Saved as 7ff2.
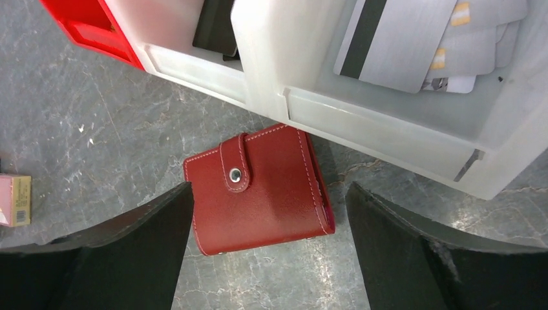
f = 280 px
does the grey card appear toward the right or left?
Right.

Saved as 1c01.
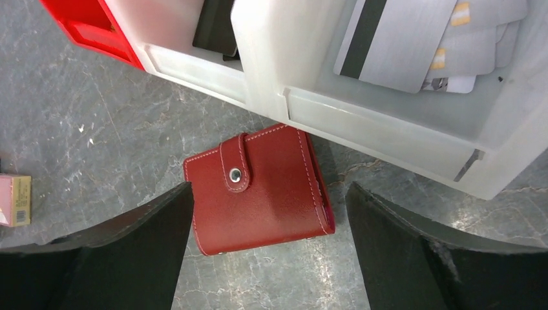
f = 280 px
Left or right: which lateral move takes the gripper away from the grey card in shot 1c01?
Left.

